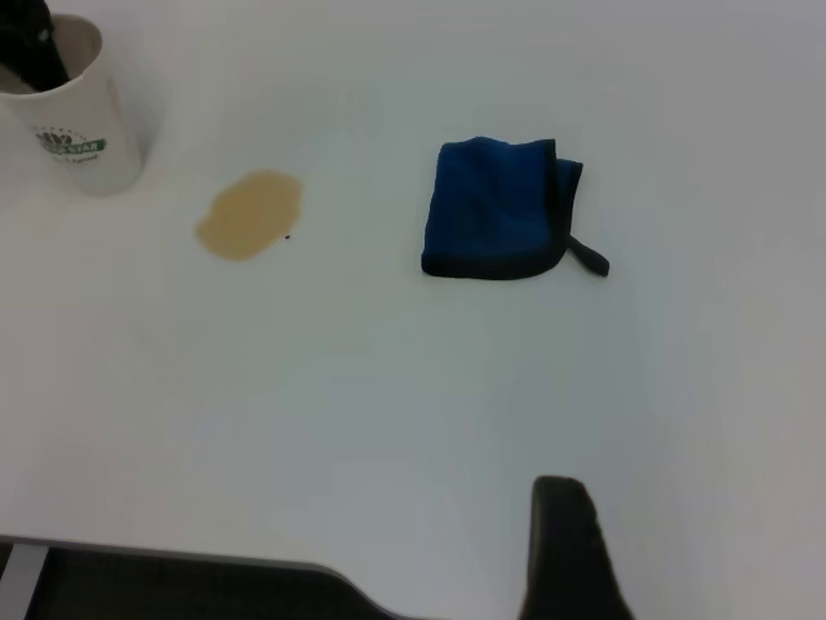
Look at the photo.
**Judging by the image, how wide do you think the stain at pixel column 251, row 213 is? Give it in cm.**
~9.2 cm

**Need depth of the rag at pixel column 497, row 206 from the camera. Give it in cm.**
~59.1 cm

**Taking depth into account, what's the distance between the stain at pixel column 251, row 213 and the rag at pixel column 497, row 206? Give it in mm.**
~194 mm

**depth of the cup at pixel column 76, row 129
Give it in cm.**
~57.8 cm

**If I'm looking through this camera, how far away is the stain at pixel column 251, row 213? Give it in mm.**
~622 mm

